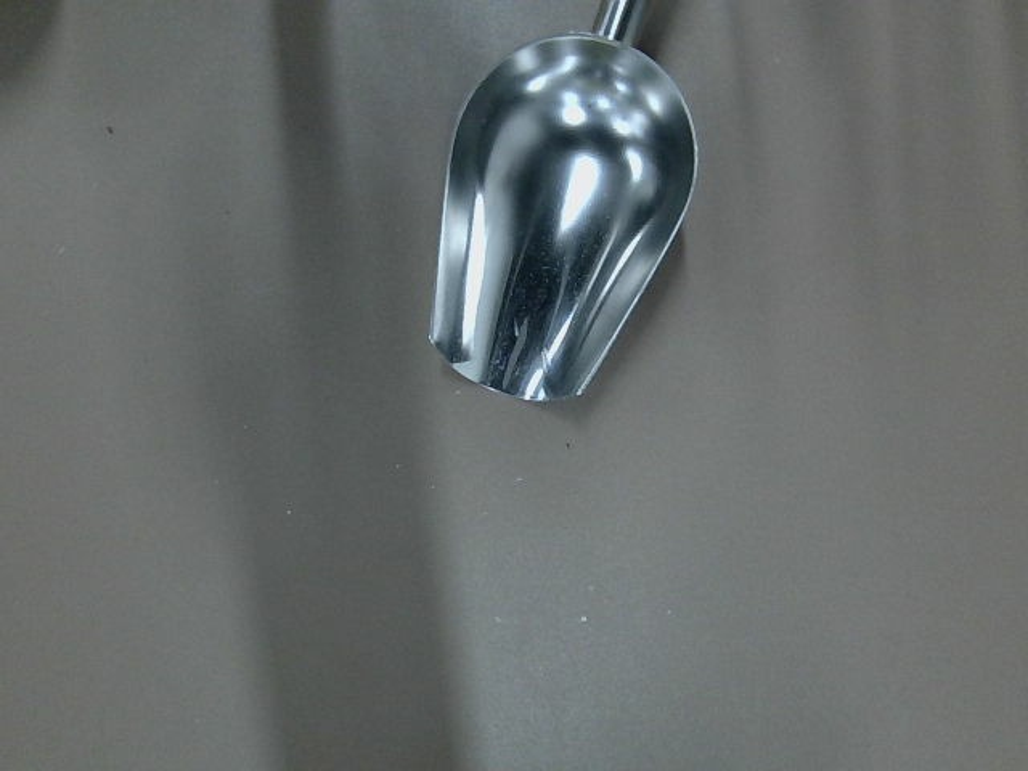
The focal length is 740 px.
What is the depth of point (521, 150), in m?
0.298
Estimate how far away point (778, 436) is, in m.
0.330
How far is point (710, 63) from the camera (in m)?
0.326
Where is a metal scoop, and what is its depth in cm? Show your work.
Pixel: (569, 180)
Endpoints: (449, 173), (682, 220)
Size in pixels = sqrt((682 - 449)**2 + (220 - 173)**2) = 238 px
Physical size ~ 9.5 cm
Depth = focal length * physical size / size in pixels = 740 * 9.5 / 238 = 29.5 cm
